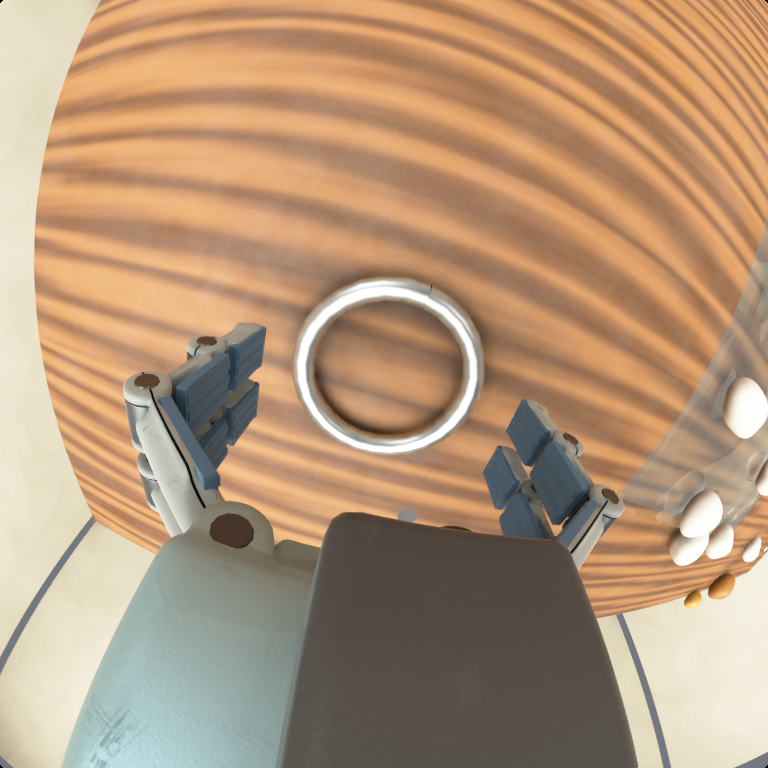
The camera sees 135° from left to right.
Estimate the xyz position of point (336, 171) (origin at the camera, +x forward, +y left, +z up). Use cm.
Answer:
(14.5, 2.5, 11.2)

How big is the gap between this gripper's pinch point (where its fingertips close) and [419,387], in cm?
5.4

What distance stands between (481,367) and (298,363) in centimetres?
10.3

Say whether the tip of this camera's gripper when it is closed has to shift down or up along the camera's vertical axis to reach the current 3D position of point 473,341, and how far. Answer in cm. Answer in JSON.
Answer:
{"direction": "up", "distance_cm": 3.4}

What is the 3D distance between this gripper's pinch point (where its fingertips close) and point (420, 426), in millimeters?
67

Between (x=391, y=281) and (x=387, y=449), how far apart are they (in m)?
0.103

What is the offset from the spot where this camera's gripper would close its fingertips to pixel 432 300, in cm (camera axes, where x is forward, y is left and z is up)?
(1.1, -2.4, 5.4)

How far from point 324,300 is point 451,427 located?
4.11 inches

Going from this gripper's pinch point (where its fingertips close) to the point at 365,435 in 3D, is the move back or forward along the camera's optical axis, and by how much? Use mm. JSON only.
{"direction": "forward", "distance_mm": 54}

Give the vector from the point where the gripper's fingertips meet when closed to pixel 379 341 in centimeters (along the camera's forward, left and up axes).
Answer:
(3.7, 0.3, 3.5)

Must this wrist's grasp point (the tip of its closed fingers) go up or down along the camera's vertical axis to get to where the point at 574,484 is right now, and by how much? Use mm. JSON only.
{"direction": "down", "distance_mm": 23}

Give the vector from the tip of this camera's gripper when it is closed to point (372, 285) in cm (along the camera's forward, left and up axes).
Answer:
(1.0, 0.7, 6.1)

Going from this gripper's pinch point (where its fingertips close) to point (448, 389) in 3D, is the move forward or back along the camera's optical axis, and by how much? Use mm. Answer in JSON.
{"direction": "forward", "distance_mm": 48}

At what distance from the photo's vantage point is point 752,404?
5.83 inches

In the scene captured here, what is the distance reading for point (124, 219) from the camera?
15.1 centimetres

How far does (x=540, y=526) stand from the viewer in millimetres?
112

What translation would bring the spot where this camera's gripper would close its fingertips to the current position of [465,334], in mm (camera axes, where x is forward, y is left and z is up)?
(18, -42, 37)

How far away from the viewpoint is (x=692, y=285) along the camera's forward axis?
154mm

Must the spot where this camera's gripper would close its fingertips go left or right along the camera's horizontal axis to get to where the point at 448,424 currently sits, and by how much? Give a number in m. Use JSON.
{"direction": "right", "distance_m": 0.038}

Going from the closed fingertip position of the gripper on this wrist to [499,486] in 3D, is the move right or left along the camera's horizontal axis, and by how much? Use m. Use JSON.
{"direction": "right", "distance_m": 0.053}
